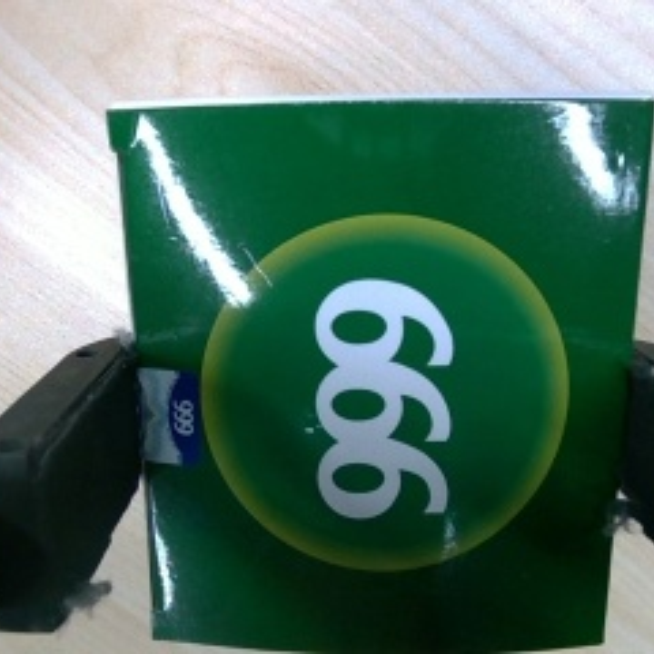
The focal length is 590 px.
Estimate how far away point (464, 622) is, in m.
0.084
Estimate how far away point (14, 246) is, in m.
0.163
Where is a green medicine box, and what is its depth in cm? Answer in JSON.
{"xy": [385, 243], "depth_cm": 7.4}
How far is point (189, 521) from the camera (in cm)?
8.3
